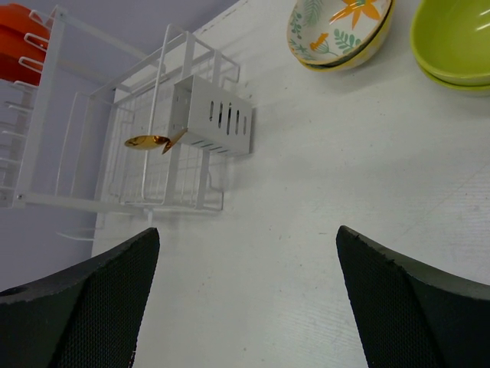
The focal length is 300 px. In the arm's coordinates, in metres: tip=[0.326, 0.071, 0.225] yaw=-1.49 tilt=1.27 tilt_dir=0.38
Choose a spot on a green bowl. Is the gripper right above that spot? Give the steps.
Green bowl: pixel (452, 38)
Spot straight below the gripper: (397, 247)
Gap right in the picture ~ 0.081 m
Gap up in the picture ~ 0.181 m
Picture right, in the arm's axes = (cos(yaw), sin(yaw)) = (cos(-1.49), sin(-1.49)) = (0.081, -0.997)
Picture up, in the arm's axes = (-sin(yaw), cos(yaw)) = (0.997, 0.081)
Move = gap right * picture right + gap up * picture up = 0.081 * (0.081, -0.997) + 0.181 * (0.997, 0.081) = (0.187, -0.066) m
Target = tip + move = (0.326, 0.071) + (0.187, -0.066) = (0.513, 0.005) m
Distance to move = sqrt(0.187**2 + (-0.066)**2) = 0.198 m
Lined up (within 0.02 m)? 0.198 >= 0.02, so no
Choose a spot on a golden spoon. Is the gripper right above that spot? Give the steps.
Golden spoon: pixel (148, 142)
Spot straight below the gripper: (397, 247)
Gap right in the picture ~ -0.201 m
Gap up in the picture ~ 0.121 m
Picture right, in the arm's axes = (cos(yaw), sin(yaw)) = (cos(-1.49), sin(-1.49)) = (0.081, -0.997)
Picture up, in the arm's axes = (-sin(yaw), cos(yaw)) = (0.997, 0.081)
Move = gap right * picture right + gap up * picture up = -0.201 * (0.081, -0.997) + 0.121 * (0.997, 0.081) = (0.104, 0.210) m
Target = tip + move = (0.326, 0.071) + (0.104, 0.210) = (0.430, 0.281) m
Distance to move = sqrt(0.104**2 + 0.210**2) = 0.234 m
Lined up (within 0.02 m)? 0.234 >= 0.02, so no
